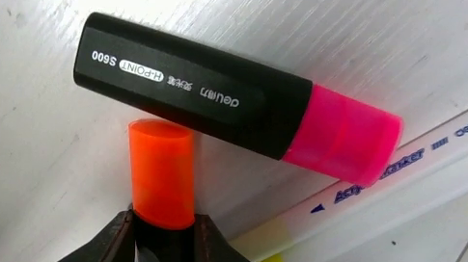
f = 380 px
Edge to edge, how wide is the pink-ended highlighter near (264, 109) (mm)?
About 26 mm.
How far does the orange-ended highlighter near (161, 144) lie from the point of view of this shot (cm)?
About 12.3 cm.
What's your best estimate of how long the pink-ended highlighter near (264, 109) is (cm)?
About 10.5 cm.
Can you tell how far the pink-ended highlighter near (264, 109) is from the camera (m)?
About 0.117 m.
